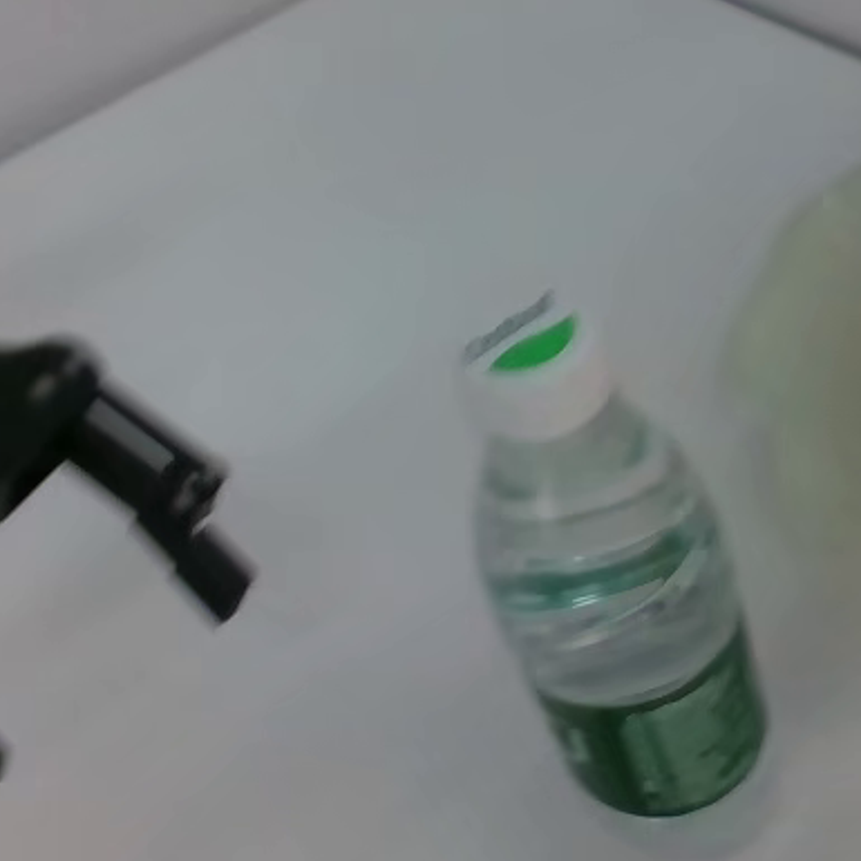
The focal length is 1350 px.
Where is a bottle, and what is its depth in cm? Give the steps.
Pixel: (616, 611)
Opposite edges: (493, 609), (714, 511)
Size in the image = √((714 − 493)² + (609 − 511)²) = 242 px
Physical size ≈ 5.7 cm
Depth = focal length × physical size ÷ size in the image = 1350 × 5.7 ÷ 242 = 31.8 cm
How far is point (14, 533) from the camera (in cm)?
54.6
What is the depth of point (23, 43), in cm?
75.3
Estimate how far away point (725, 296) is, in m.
0.54
